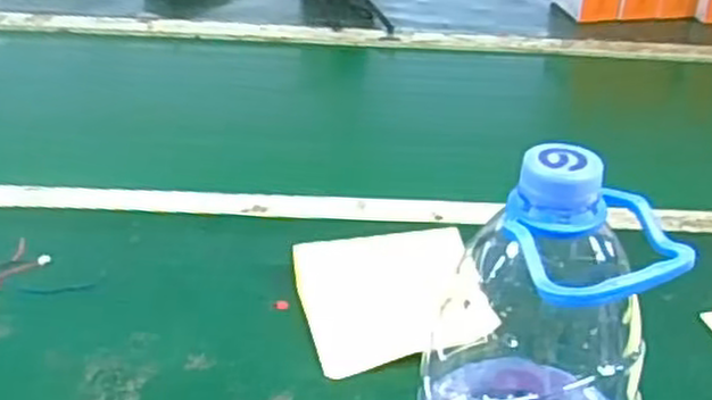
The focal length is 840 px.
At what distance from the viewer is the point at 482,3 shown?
1264 millimetres

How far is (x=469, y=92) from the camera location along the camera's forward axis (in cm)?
139.9

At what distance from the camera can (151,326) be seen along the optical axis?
0.622 meters

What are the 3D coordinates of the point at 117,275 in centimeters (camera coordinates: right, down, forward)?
(-18.4, 6.0, 67.2)

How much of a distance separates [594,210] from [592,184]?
0.034 ft

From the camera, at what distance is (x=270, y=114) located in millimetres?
1444

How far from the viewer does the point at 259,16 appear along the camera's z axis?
136.4 centimetres

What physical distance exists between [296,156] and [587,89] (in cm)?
50.7

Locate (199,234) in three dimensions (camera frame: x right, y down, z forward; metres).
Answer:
(-0.131, 0.030, 0.725)

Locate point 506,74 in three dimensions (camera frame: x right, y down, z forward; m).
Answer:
(0.250, -0.207, 1.368)

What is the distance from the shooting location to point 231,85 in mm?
1414

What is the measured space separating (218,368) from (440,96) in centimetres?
91.4

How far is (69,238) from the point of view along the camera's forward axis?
0.720 metres

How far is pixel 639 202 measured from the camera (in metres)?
0.326

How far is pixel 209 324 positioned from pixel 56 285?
5.09 inches

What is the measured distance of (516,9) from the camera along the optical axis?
126.0cm
